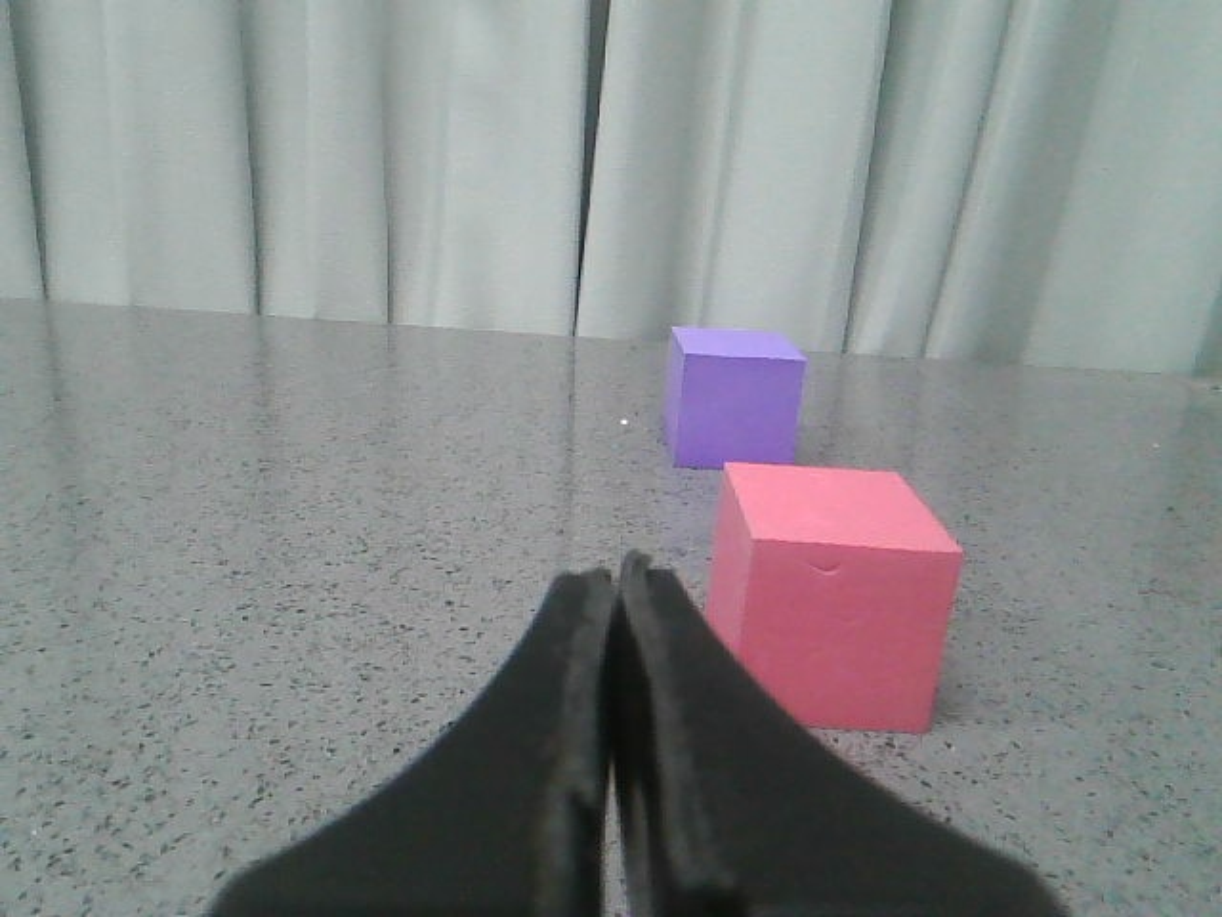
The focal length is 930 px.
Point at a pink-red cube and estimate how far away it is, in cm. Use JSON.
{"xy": [833, 583], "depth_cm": 26.3}
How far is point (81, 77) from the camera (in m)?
0.660
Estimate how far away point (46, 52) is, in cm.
65.5
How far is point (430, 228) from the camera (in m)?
0.704
